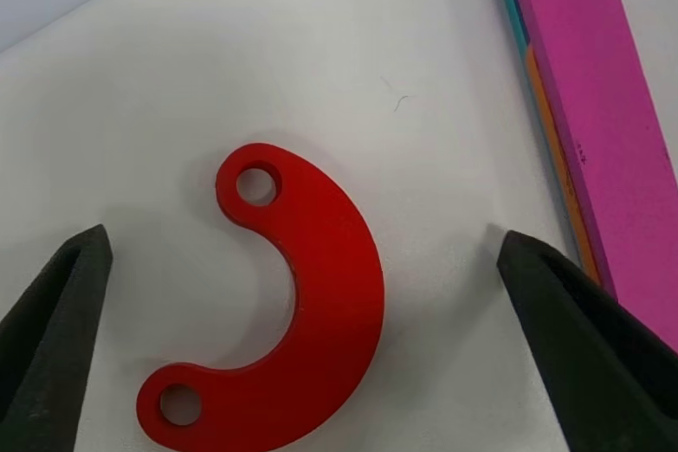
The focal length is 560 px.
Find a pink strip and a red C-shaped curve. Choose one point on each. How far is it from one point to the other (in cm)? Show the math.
Pink strip: pixel (612, 140), depth ≈ 12.0 cm
Red C-shaped curve: pixel (269, 400), depth ≈ 12.1 cm
Gap across the image ≈ 9.3 cm
Depth gap = 12.1 - 12.0 = 0.1 cm
Total distance = √(gap across the image² + depth gap²) = √(9.3² + 0.1²) = 9.3 cm
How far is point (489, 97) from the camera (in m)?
0.130
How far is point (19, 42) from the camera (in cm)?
13.4
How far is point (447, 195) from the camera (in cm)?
12.7
